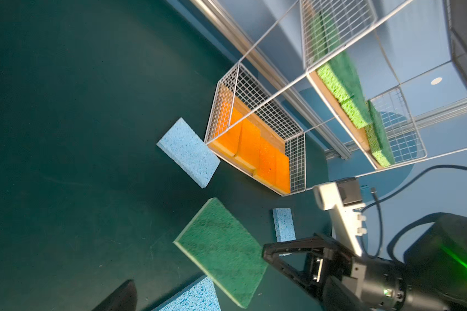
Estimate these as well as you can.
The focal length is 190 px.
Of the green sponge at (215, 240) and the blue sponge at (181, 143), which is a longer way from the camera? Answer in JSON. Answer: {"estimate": "blue sponge"}
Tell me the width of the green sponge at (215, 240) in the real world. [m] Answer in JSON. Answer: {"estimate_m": 0.077}
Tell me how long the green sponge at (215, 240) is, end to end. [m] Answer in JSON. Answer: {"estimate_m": 0.127}
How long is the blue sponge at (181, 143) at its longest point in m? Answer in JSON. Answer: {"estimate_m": 0.114}
